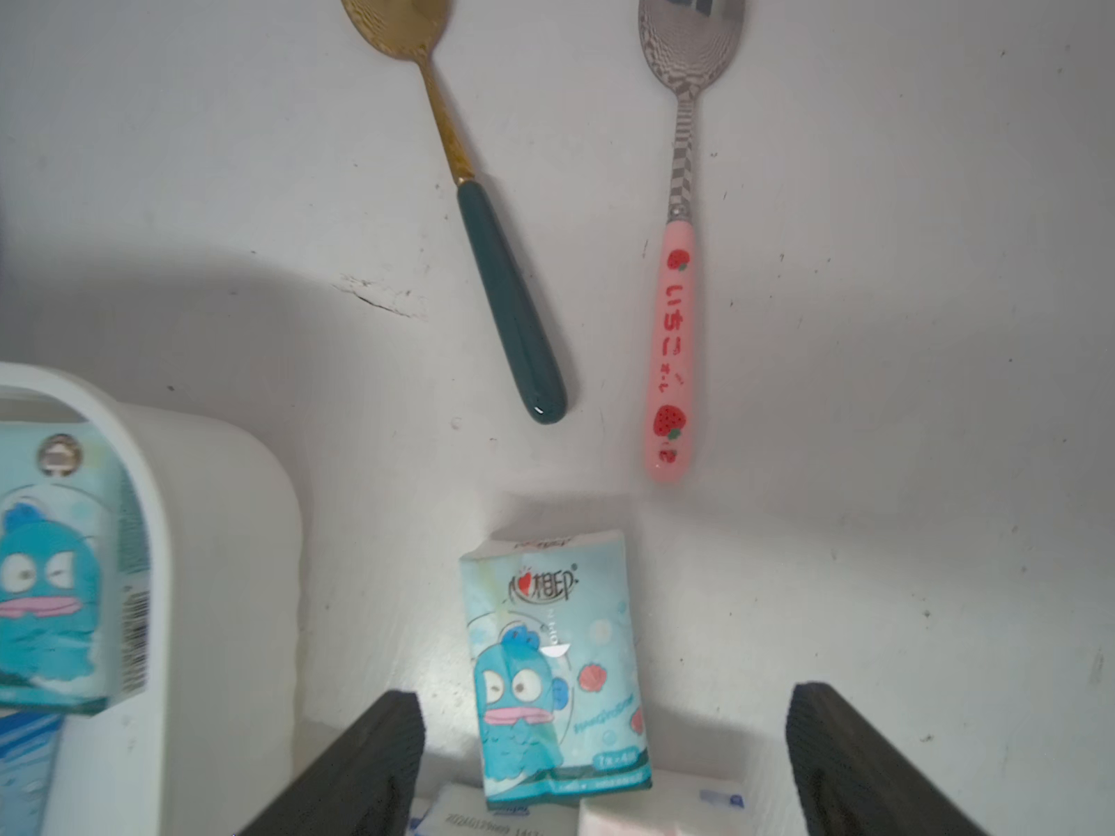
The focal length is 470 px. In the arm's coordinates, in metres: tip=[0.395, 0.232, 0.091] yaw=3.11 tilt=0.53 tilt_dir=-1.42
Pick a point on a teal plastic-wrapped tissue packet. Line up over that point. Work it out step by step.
Teal plastic-wrapped tissue packet: pixel (552, 672)
Going straight down, the gripper lands at: (592, 616)
Error right in the picture ≈ -0.012 m
Error up in the picture ≈ -0.016 m
Picture right, in the arm's axes = (cos(yaw), sin(yaw)) = (cos(3.11), sin(3.11)) = (-1.000, 0.032)
Picture up, in the arm's axes = (-sin(yaw), cos(yaw)) = (-0.032, -1.000)
Move = error right × picture right + error up × picture up = -0.012 × (-1.000, 0.032) + (-0.016) × (-0.032, -1.000) = (0.013, 0.016) m
Goal = tip + move = (0.395, 0.232) + (0.013, 0.016) = (0.408, 0.248) m
Distance to move = √(0.013² + 0.016²) = 0.021 m
Lined up to begin with (within 0.02 m)? 0.021 ≥ 0.02, so no
